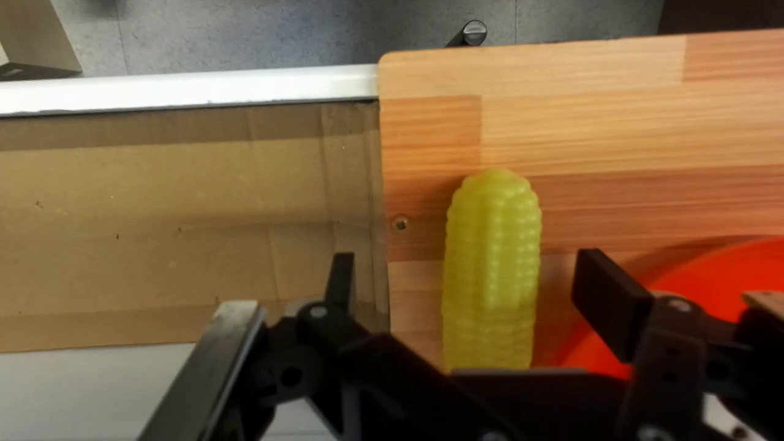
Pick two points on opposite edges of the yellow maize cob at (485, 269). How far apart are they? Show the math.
Actual size ≈ 3.3 cm
Edges: (442, 267), (540, 273)
Size in pixels = √((540 − 442)² + (273 − 267)²) = 98 px
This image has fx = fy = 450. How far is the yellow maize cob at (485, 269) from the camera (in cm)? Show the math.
Distance = focal length × actual size ÷ size in pixels = 450 × 3.3 ÷ 98 = 15.2 cm
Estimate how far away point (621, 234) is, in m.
0.172
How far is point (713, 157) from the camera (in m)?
0.165
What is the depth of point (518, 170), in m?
0.166
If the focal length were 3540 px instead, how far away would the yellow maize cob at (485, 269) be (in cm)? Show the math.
Distance = focal length × actual size ÷ size in pixels = 3540 × 3.3 ÷ 98 = 119.2 cm
